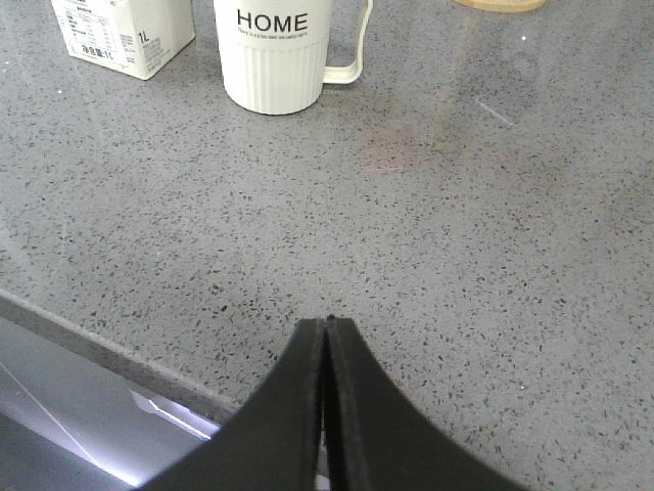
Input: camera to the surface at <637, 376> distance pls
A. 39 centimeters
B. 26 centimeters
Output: B
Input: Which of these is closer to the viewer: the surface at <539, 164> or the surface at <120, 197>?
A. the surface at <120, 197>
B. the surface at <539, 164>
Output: A
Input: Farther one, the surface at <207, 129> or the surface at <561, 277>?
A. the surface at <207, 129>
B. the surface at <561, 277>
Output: A
